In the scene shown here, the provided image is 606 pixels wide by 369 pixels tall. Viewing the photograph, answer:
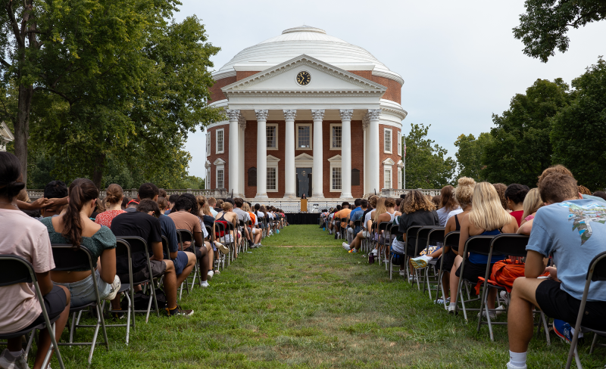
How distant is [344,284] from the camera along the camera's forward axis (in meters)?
9.68

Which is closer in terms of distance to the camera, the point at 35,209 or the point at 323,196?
the point at 35,209

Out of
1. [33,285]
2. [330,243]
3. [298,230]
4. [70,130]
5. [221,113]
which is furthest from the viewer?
[221,113]

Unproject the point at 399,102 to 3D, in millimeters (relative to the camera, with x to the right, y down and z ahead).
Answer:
(12281, -10451, 65688)

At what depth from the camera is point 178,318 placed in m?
6.71

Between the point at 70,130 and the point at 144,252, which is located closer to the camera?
the point at 144,252

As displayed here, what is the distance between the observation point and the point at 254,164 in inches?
2258

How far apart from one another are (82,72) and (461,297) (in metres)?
22.0

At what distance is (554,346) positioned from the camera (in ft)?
17.6

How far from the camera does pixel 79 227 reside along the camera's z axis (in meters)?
4.77

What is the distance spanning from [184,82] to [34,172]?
1409 inches

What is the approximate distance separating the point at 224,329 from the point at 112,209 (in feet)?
7.59

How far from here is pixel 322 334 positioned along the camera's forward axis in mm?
5996

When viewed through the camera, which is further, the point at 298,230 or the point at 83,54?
the point at 298,230

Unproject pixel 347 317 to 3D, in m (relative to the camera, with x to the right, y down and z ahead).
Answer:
(0.60, 1.79, 6.95)

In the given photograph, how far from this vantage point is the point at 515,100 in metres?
46.4

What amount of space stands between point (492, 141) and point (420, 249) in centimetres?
4178

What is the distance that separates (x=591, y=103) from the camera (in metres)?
30.1

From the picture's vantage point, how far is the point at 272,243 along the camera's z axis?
19.9 metres

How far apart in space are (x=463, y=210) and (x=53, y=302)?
5754 mm

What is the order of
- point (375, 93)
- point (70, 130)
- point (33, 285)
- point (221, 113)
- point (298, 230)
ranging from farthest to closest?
point (375, 93), point (221, 113), point (298, 230), point (70, 130), point (33, 285)

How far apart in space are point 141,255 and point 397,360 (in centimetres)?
331

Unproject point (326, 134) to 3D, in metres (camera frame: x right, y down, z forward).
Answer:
(2.64, -5.49, 57.19)
